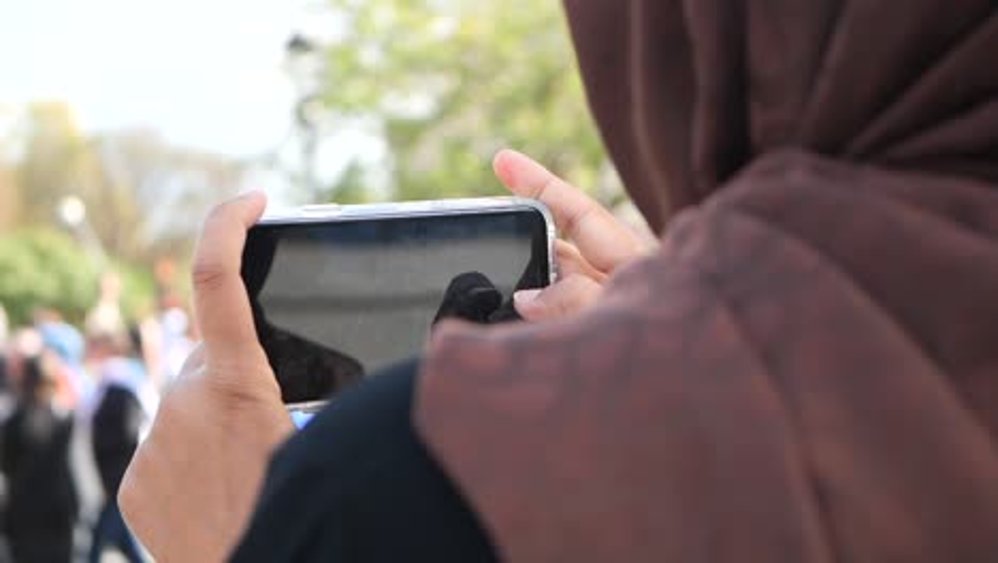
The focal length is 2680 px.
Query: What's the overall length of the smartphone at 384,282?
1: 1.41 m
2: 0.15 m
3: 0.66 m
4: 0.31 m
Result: 2
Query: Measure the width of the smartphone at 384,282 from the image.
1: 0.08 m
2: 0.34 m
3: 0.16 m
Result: 1
